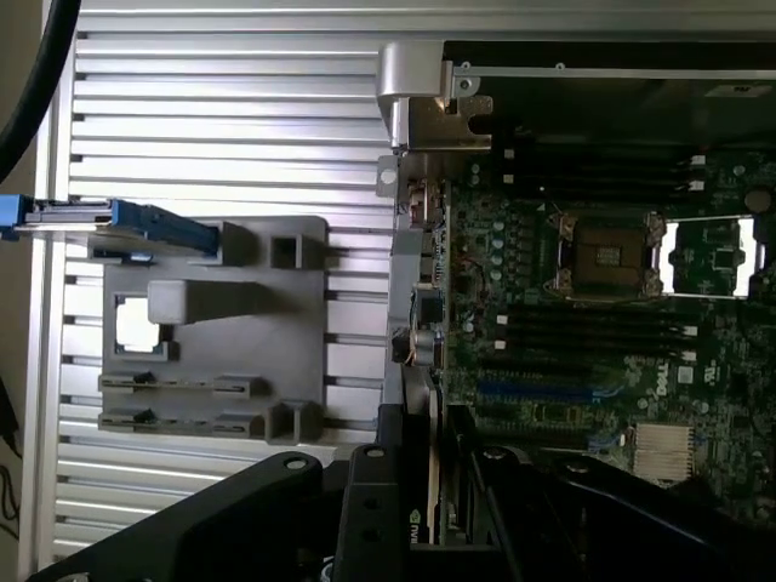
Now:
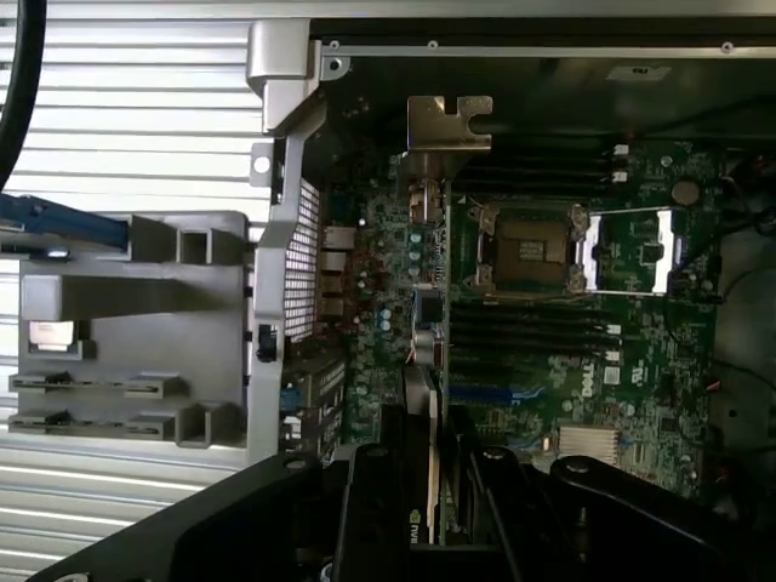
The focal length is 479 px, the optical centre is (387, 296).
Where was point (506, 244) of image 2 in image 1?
[584, 249]
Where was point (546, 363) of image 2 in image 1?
[622, 363]
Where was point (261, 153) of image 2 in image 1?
[386, 165]
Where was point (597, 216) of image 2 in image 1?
[674, 223]
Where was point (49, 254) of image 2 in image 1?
[132, 257]
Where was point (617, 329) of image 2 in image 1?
[694, 330]
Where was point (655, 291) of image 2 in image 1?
[737, 294]
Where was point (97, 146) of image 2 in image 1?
[178, 153]
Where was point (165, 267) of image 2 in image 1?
[247, 271]
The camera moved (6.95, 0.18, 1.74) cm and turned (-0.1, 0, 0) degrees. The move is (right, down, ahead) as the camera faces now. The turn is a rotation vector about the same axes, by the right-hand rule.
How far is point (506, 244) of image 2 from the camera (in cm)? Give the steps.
Same point in image 1: (584, 249)
Lens distortion: small
Corrected for the turn = (584, 249) rotated by (0.1, 0, 0) degrees = (584, 248)
Shift in x = 584 - 506 = 78 px
Pixels from centre = 584 - 387 = 197 px
Depth = (focal length * move right - pixels from centre * move ahead) / shift = (479 * 6.95 - 197 * 1.74) / 78 = (3329.05 - 342.78) / 78 = 2986.27 / 78 = 38.3 cm
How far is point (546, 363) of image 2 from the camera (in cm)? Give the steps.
Same point in image 1: (622, 363)
Lens distortion: small
Corrected for the turn = (622, 363) rotated by (0.1, 0, 0) degrees = (622, 362)
Shift in x = 622 - 546 = 76 px
Pixels from centre = 622 - 387 = 235 px
Depth = (focal length * move right - pixels from centre * move ahead) / shift = (479 * 6.95 - 235 * 1.74) / 76 = (3329.05 - 408.9) / 76 = 2920.15 / 76 = 38.4 cm
